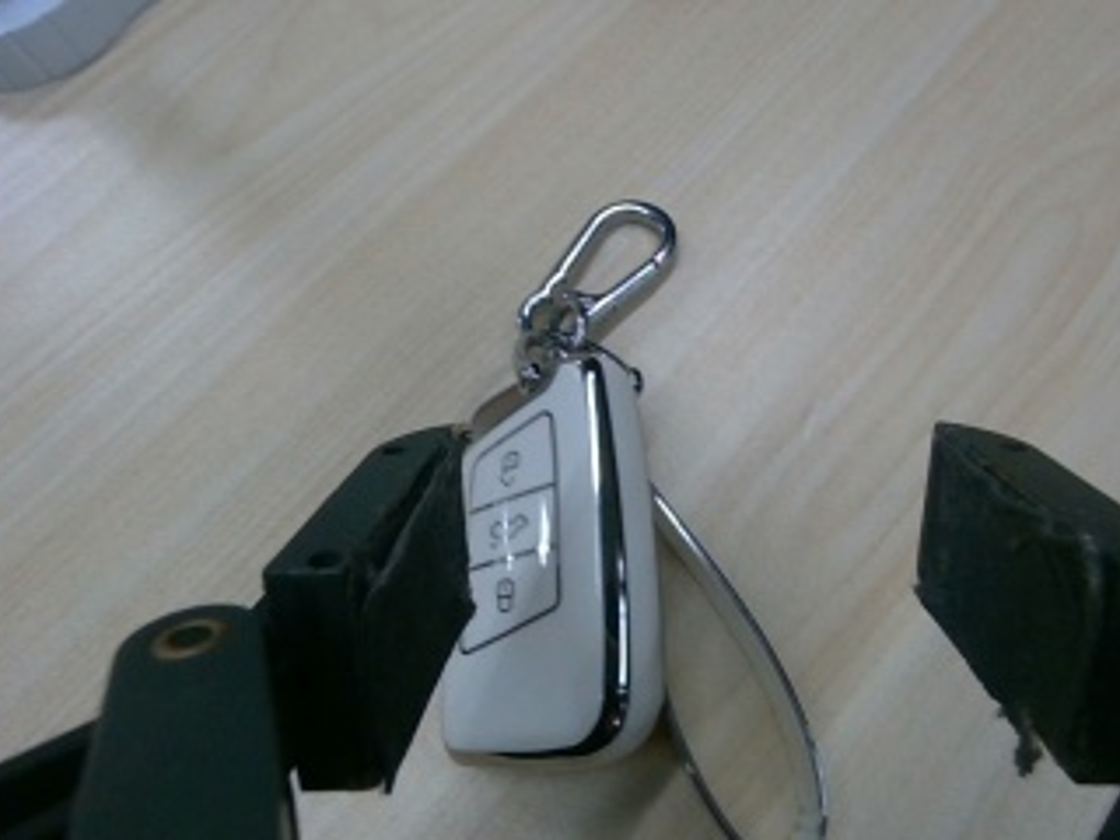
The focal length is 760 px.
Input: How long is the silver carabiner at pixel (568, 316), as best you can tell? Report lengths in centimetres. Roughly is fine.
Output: 5 centimetres
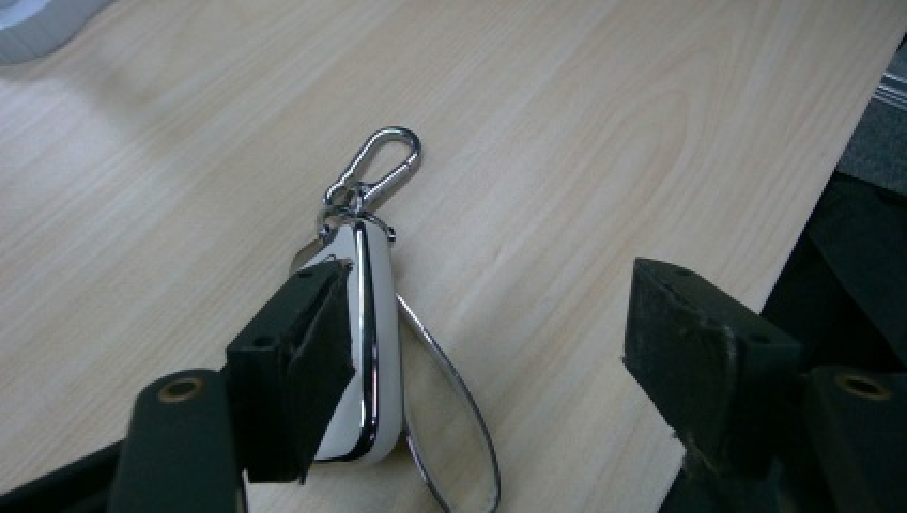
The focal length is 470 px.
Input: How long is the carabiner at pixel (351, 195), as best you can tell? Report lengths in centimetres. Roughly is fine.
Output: 4 centimetres
